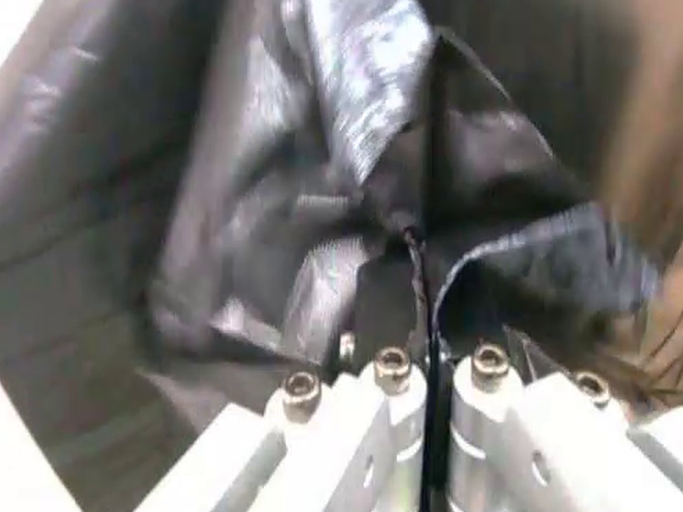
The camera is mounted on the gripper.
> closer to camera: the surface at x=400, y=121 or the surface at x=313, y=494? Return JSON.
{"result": "surface at x=313, y=494"}
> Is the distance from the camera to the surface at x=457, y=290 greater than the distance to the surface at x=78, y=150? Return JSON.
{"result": false}
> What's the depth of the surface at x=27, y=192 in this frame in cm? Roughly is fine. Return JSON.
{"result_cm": 14}
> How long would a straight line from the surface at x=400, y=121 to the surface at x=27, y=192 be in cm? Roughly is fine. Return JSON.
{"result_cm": 11}
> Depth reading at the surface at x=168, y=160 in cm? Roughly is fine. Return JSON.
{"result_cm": 17}
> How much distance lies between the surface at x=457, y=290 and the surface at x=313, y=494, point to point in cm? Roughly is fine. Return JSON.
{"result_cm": 6}
